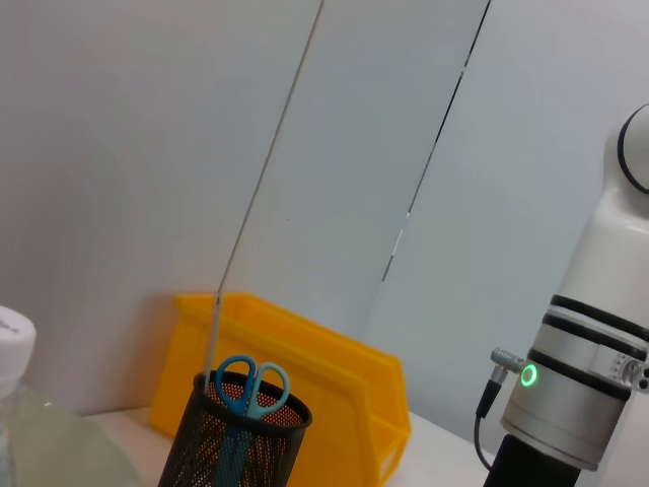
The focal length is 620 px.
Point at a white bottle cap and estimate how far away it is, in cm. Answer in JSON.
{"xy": [16, 329], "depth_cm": 16.6}
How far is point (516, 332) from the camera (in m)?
0.908
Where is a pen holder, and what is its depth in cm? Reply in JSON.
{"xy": [258, 450], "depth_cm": 37.1}
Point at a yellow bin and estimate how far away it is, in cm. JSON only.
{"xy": [350, 385], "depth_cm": 48.0}
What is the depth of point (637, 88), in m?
0.868
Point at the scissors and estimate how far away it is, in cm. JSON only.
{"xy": [237, 440], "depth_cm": 36.9}
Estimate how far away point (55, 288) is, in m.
0.458
